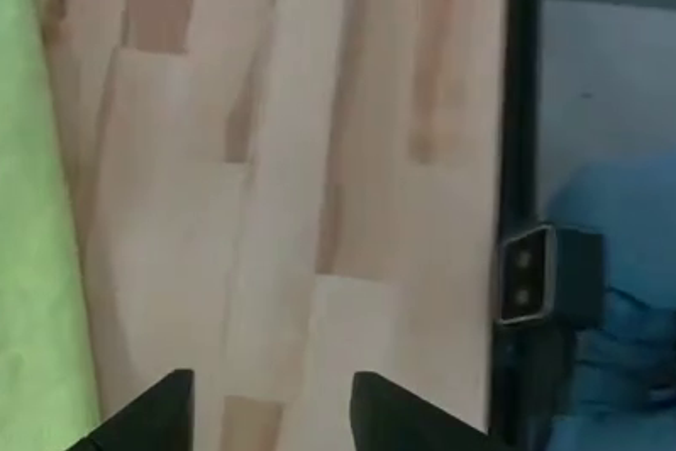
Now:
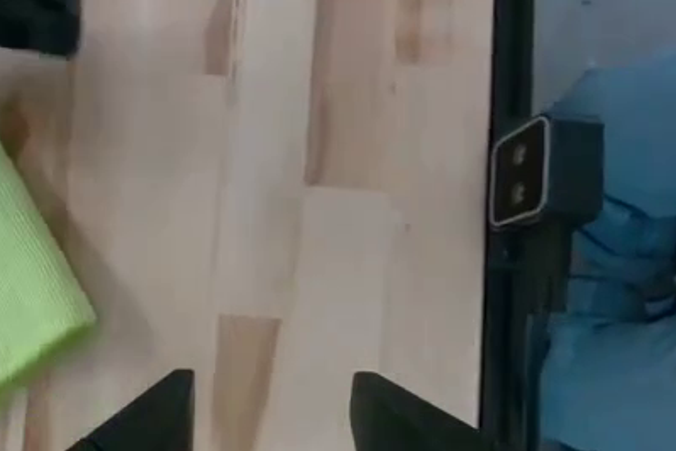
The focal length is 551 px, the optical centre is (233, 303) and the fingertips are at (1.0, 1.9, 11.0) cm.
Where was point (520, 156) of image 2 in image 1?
[525, 260]
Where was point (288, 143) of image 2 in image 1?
[301, 232]
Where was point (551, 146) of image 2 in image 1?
[554, 254]
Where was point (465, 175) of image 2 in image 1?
[472, 267]
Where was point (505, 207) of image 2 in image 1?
[510, 307]
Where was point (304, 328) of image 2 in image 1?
[308, 412]
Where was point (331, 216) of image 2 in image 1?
[340, 305]
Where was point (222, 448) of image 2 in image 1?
out of view
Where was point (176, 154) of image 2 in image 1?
[192, 237]
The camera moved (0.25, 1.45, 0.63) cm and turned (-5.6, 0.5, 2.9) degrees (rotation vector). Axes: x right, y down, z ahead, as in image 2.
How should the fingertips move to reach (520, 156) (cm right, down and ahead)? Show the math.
Match in image 1: (525, 260)
Lens distortion: small
Without the rotation = (525, 260) rotated by (5.6, -0.5, -2.9) degrees = (519, 191)
Shift in y = 191 - 156 = 35 px
Pixels from centre = 191 - 303 = -112 px
Depth = (focal length × move down - pixels from centre × move ahead) / shift = (551 × 1.45 - (-112) × 0.63) / 35 = (798.95 - (-70.56)) / 35 = 869.51 / 35 = 24.8 cm
Right of the camera ≈ 13.1 cm
Down from the camera ≈ -6.7 cm
Offset = (right, down, depth) - fingertips = (13.1, -6.7, 24.8) - (1.0, 1.9, 11.0) = (12.1, -8.6, 13.8) cm
If I closed now, would that point be between the fingertips? no
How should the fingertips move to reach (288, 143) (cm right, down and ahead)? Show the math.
Match in image 1: (301, 232)
Lens distortion: small
Without the rotation = (301, 232) rotated by (5.6, -0.5, -2.9) degrees = (292, 173)
Shift in y = 173 - 143 = 30 px
Pixels from centre = 173 - 303 = -130 px
Depth = (focal length × move down - pixels from centre × move ahead) / shift = (551 × 1.45 - (-130) × 0.63) / 30 = (798.95 - (-81.9)) / 30 = 880.85 / 30 = 29.4 cm
Right of the camera = (x - centre x) × depth / focal length = (288 - 233) × 29.4 / 551 = 2.9 cm
Down from the camera = (y - centre y) × depth / focal length = (143 - 303) × 29.4 / 551 = -8.5 cm
Offset = (right, down, depth) - fingertips = (2.9, -8.5, 29.4) - (1.0, 1.9, 11.0) = (1.9, -10.4, 18.4) cm
If I closed now, would that point be between the fingertips? no
